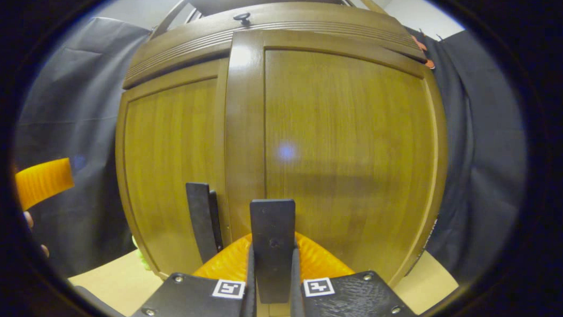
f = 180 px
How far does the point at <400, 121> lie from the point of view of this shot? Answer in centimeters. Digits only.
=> 15.2
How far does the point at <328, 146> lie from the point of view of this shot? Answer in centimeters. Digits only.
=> 16.0
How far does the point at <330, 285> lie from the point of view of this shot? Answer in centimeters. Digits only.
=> 6.3
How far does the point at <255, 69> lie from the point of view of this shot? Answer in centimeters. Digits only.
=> 15.0
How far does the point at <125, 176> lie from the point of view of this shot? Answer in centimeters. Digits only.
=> 21.3
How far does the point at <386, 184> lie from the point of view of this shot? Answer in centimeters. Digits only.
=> 15.9
